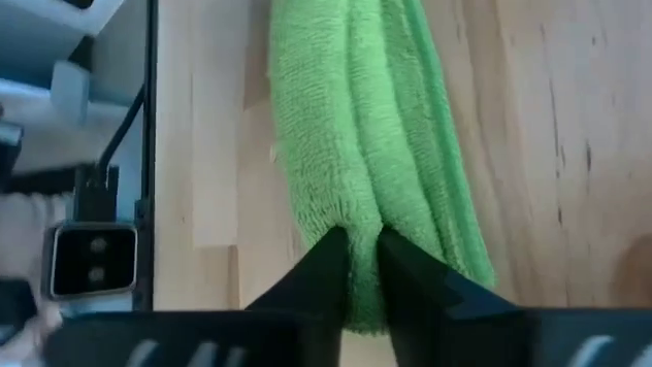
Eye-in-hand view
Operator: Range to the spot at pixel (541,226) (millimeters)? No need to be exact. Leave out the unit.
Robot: 88
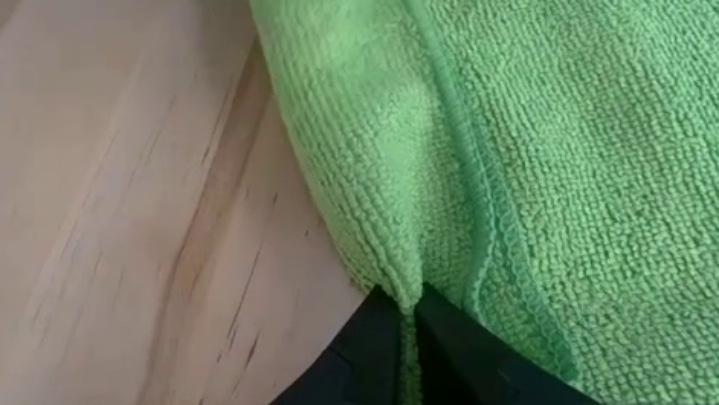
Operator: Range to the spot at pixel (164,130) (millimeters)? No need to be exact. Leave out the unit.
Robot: 126
